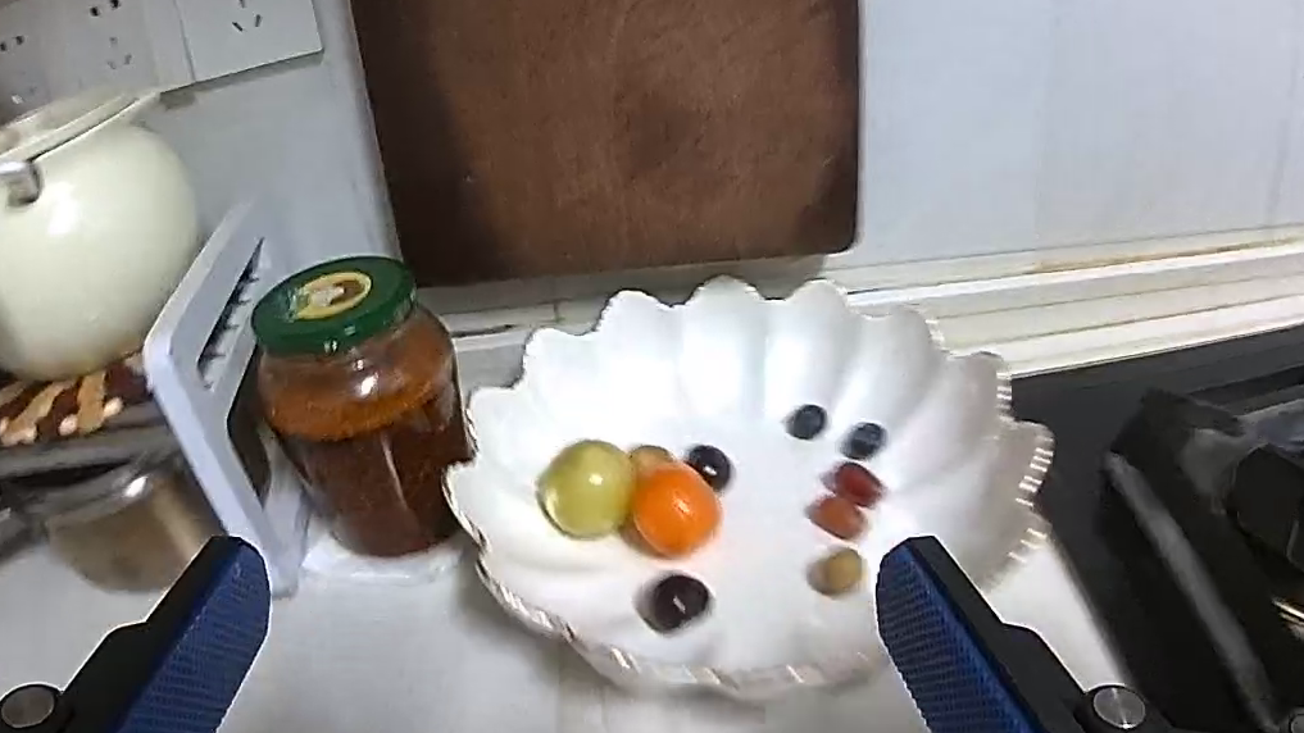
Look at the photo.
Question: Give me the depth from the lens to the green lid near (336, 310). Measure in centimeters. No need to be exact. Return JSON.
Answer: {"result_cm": 36}

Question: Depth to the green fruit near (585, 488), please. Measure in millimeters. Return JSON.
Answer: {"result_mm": 381}

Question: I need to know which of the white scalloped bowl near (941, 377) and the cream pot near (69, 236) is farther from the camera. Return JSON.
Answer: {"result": "white scalloped bowl"}

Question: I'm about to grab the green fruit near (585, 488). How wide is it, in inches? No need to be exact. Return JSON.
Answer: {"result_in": 2}

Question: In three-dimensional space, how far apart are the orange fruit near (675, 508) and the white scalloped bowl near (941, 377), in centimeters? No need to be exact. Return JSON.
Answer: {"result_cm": 17}

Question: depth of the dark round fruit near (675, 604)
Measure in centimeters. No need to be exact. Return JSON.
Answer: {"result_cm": 33}

